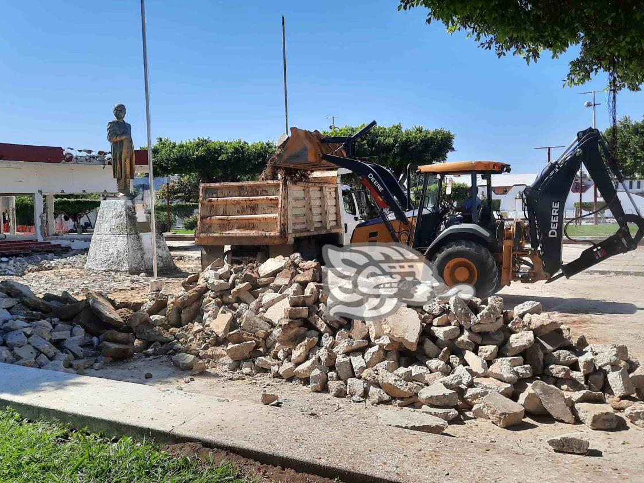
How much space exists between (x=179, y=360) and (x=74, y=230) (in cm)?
3315

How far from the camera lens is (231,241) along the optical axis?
1050 centimetres

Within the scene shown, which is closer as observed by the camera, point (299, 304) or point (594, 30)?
point (594, 30)

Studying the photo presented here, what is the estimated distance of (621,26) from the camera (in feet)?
16.2

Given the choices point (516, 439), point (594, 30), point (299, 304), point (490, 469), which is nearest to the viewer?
point (490, 469)

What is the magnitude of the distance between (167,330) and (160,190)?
48.0 meters

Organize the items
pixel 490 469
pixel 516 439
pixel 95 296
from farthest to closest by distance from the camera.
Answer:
1. pixel 95 296
2. pixel 516 439
3. pixel 490 469

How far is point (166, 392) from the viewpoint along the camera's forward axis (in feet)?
14.3

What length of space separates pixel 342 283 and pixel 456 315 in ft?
6.29

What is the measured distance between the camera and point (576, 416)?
15.1 feet

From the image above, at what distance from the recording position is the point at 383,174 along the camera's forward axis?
11437 mm

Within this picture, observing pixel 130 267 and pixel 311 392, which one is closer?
pixel 311 392

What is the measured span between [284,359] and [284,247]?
429 centimetres

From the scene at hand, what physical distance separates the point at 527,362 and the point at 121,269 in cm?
1143

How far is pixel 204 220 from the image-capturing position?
10789 millimetres

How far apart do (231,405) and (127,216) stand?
1138 centimetres

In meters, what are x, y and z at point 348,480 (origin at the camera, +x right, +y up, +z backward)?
(0.15, -1.34, -3.03)

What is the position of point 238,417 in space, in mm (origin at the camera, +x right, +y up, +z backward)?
(-590, -1236, -3783)

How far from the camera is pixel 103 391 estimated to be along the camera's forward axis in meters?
4.37

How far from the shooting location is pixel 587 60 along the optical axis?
21.2ft

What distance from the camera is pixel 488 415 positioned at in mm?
4609

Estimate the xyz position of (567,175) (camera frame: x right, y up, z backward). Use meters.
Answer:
(4.06, 1.10, -8.91)

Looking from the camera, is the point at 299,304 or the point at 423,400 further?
the point at 299,304
